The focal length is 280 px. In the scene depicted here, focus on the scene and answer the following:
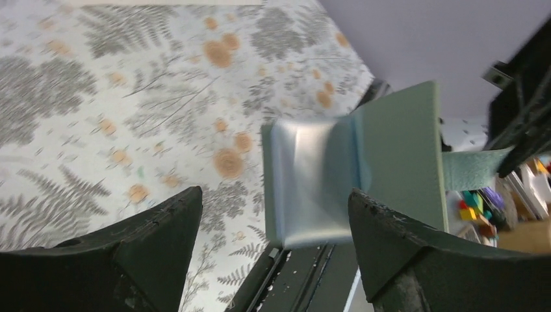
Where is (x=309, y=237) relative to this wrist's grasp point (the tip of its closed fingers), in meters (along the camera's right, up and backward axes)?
(0.022, -0.030, -0.024)

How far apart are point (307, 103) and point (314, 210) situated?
13.91 inches

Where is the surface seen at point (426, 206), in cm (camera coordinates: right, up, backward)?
(8.1, -2.6, -15.1)

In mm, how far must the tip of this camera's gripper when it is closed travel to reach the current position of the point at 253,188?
228

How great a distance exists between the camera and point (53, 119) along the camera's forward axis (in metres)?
0.26

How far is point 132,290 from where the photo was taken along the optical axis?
3.17 inches

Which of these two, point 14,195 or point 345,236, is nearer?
point 345,236

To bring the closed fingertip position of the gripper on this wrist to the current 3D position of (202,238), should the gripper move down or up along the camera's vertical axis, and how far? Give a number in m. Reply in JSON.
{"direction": "down", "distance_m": 0.070}

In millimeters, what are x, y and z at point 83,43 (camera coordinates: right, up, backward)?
(-212, 127, -303)

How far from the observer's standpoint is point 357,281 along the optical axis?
0.43 metres

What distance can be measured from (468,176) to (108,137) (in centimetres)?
31.2

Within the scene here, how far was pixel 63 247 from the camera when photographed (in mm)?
68

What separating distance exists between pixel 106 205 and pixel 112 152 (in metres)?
0.06

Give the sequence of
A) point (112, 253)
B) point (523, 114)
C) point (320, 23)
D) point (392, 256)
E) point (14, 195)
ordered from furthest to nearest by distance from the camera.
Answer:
point (320, 23)
point (14, 195)
point (523, 114)
point (392, 256)
point (112, 253)

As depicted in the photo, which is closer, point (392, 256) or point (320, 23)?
point (392, 256)

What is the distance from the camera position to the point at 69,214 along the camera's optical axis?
0.25m

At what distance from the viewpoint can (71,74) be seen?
286 mm

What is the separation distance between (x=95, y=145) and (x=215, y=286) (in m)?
0.19

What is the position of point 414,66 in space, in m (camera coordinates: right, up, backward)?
(0.335, 0.225, -0.676)

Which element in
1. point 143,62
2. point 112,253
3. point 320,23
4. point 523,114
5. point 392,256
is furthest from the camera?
point 320,23

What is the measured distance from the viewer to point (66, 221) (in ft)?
0.80

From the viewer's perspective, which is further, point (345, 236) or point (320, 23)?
point (320, 23)

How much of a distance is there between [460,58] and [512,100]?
1.782ft

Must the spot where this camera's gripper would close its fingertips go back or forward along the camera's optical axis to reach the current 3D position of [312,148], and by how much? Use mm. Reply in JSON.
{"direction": "forward", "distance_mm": 36}

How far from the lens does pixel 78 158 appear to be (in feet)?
0.87

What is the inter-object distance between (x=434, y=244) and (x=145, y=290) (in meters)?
0.09

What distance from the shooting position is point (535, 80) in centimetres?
17.4
